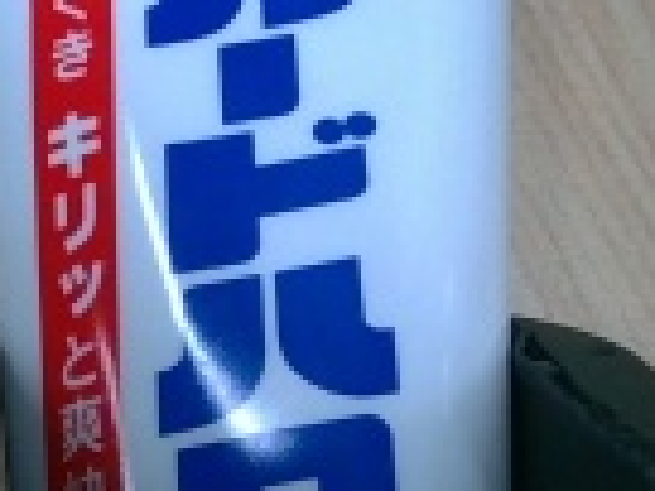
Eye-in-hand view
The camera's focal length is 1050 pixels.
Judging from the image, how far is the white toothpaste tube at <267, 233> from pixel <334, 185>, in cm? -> 0.7 cm
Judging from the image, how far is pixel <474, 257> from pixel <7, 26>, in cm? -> 4.8 cm
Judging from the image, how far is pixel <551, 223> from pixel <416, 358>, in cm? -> 4.0 cm
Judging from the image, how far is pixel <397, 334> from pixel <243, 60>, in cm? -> 2.8 cm
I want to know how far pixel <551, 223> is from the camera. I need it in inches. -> 4.7 in
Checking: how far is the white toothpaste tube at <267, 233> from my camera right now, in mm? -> 90 mm
